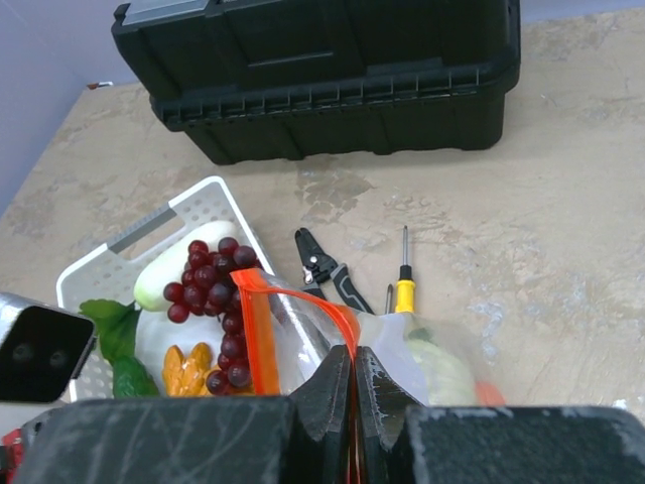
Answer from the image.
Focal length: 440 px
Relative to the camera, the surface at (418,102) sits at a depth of 41.8 centimeters.
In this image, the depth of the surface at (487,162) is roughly 47.7 centimeters.
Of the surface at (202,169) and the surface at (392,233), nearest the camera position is the surface at (392,233).
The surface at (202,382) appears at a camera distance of 43.9 centimeters.
